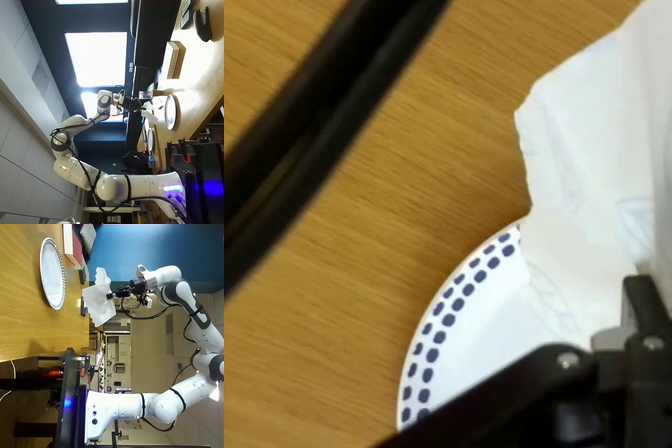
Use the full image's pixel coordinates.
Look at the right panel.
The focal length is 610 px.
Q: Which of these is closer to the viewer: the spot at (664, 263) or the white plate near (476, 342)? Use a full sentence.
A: Looking at the spot at (664, 263) and the white plate near (476, 342), what sits nearer the lens is the spot at (664, 263).
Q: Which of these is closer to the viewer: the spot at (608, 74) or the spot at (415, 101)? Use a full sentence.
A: Looking at the spot at (608, 74) and the spot at (415, 101), what sits nearer the lens is the spot at (608, 74).
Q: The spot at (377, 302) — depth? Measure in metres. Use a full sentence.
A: From the viewpoint of this photo, the spot at (377, 302) is 0.372 m away.
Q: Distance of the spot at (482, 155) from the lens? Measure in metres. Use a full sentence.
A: Looking through the camera, the spot at (482, 155) is about 0.375 m away.
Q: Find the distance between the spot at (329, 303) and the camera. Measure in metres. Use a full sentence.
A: Looking through the camera, the spot at (329, 303) is about 0.369 m away.
